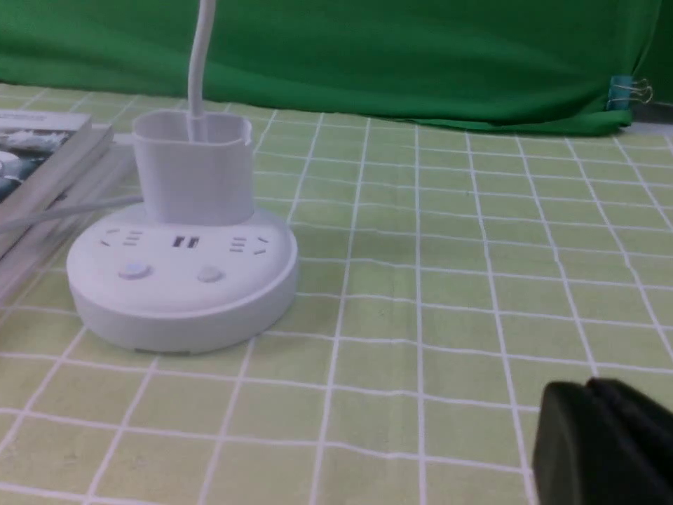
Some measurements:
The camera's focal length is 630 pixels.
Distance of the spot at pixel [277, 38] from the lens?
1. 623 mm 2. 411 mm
1. 623 mm
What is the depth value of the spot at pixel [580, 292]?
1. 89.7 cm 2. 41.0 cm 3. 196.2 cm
2. 41.0 cm
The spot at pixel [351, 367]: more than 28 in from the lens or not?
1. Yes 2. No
2. No
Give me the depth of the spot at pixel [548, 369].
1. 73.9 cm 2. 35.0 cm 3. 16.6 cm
2. 35.0 cm
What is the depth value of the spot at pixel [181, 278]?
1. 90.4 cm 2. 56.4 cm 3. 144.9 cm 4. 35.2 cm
4. 35.2 cm
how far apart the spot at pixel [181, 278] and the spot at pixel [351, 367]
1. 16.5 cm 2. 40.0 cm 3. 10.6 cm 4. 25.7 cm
3. 10.6 cm
